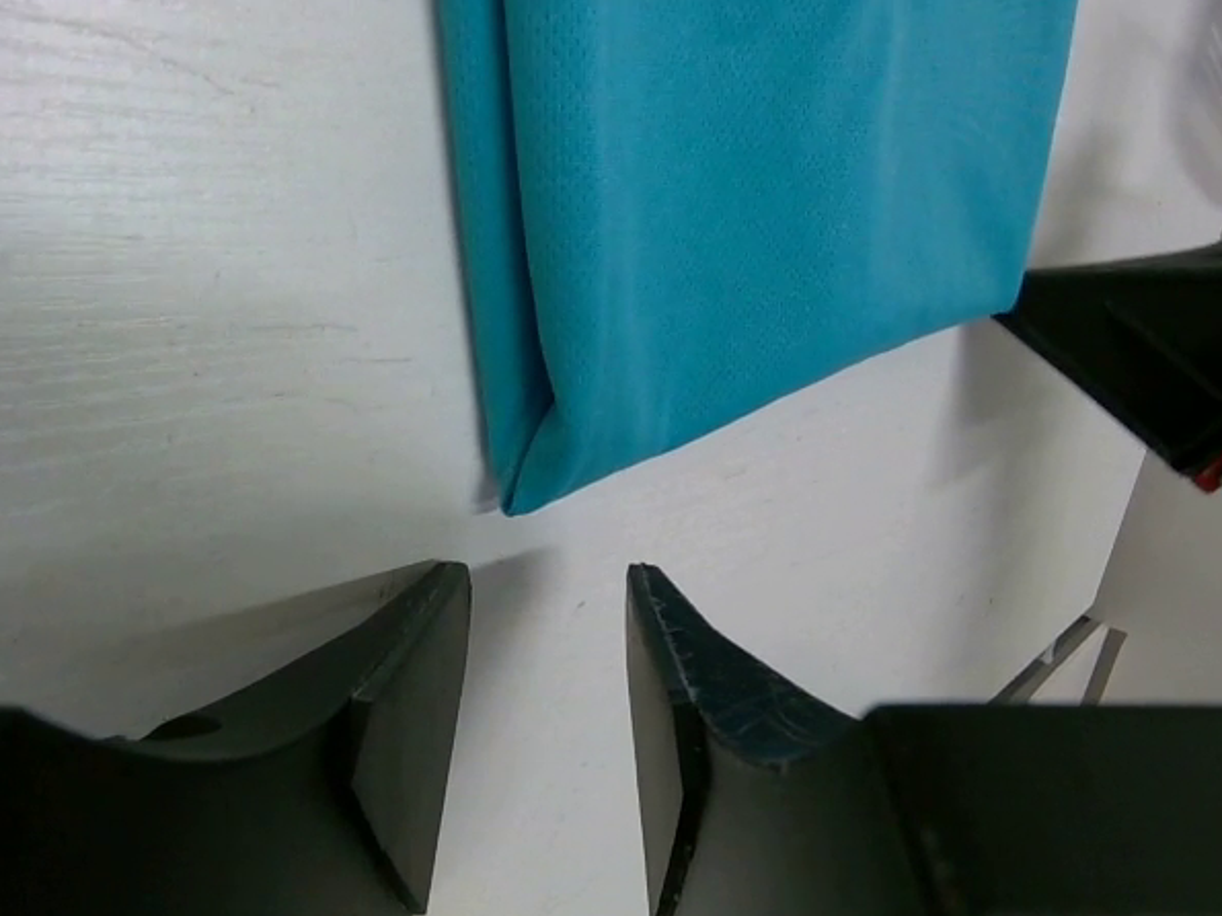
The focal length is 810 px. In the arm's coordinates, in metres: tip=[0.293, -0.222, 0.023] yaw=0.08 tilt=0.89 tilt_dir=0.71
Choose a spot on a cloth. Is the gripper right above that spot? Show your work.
Cloth: at (732, 194)
Spot straight below the gripper: (497, 557)
Gap right in the image ≈ 0.055 m
Gap up in the image ≈ 0.065 m
Image right, in the arm's axes = (cos(yaw), sin(yaw)) = (cos(0.08), sin(0.08)) = (0.997, 0.080)
Image up, in the arm's axes = (-sin(yaw), cos(yaw)) = (-0.080, 0.997)
Move = gap right × image right + gap up × image up = 0.055 × (0.997, 0.080) + 0.065 × (-0.080, 0.997) = (0.050, 0.069) m
Goal = tip + move = (0.293, -0.222) + (0.050, 0.069) = (0.343, -0.153) m
Distance to move = √(0.050² + 0.069²) = 0.085 m
Lined up (within 0.02 m)? 0.085 ≥ 0.02, so no
